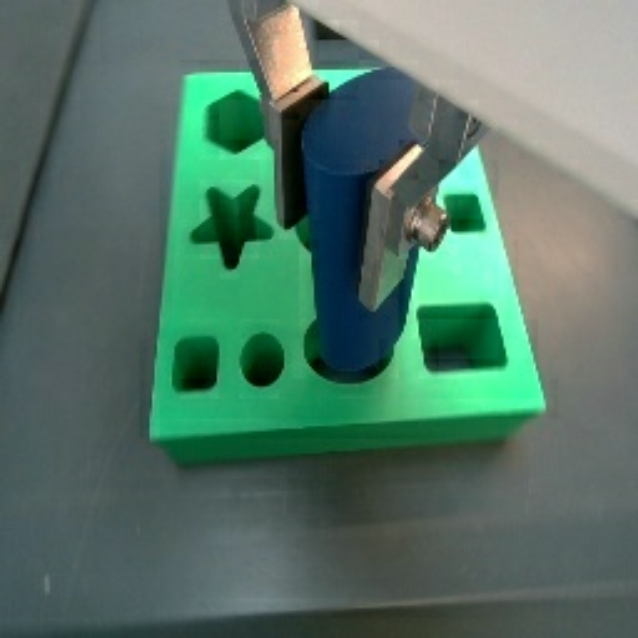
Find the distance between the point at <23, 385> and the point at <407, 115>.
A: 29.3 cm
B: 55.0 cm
A

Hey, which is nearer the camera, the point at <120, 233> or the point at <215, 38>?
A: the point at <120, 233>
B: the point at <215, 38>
A

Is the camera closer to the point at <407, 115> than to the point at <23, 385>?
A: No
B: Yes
B

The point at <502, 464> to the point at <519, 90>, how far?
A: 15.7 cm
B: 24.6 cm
B

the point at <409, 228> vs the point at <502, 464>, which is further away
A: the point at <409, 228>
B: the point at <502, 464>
B

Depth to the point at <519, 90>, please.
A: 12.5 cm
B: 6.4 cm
B

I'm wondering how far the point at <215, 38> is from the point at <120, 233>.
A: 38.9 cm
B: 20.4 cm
B

